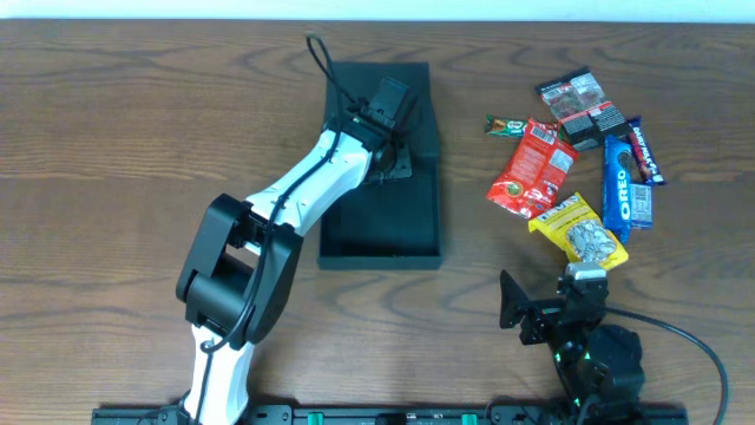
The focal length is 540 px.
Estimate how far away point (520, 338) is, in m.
0.726
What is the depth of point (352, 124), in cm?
64.8
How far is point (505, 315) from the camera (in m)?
0.735
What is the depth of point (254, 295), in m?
0.495
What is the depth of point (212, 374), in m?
0.586
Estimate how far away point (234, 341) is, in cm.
52.3
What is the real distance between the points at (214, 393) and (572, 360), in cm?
43.1
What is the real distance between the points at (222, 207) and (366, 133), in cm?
21.5
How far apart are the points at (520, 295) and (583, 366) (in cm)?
12.4
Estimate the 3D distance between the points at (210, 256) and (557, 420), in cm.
48.9
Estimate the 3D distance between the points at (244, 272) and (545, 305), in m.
0.393
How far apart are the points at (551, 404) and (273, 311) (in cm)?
42.3
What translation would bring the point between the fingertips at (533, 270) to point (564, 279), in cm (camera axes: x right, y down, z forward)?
4.7, 1.3, 0.7
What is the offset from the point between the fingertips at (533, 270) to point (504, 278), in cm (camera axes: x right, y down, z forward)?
-4.8, 0.7, -2.3
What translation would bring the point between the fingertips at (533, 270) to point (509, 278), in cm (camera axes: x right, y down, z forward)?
-4.5, 0.6, -3.5
